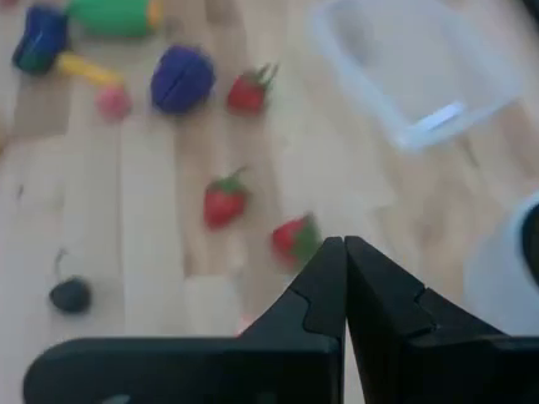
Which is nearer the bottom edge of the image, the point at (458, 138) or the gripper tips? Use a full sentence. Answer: The gripper tips are nearer the bottom of the image than the point at (458, 138).
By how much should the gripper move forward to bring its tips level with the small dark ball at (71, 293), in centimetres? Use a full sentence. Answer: Along the tool axis, the small dark ball at (71, 293) sits beyond the tool tip by 13.0 centimetres.
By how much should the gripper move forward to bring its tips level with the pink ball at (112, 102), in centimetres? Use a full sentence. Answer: Along the tool axis, the pink ball at (112, 102) sits beyond the tool tip by 25.5 centimetres.
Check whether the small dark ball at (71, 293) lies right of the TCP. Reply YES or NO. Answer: NO.
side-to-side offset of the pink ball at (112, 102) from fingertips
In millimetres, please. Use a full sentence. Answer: With respect to the gripper tips, the lateral displacement of the pink ball at (112, 102) is 176 millimetres to the left.
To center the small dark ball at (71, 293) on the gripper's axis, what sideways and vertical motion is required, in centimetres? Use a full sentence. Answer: The sideways and vertical offset from the gripper's axis to the small dark ball at (71, 293) is 16.6 centimetres to the left and 10.9 centimetres down.
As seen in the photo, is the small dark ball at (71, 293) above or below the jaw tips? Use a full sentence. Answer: In the photo, the small dark ball at (71, 293) is below the jaw tips.
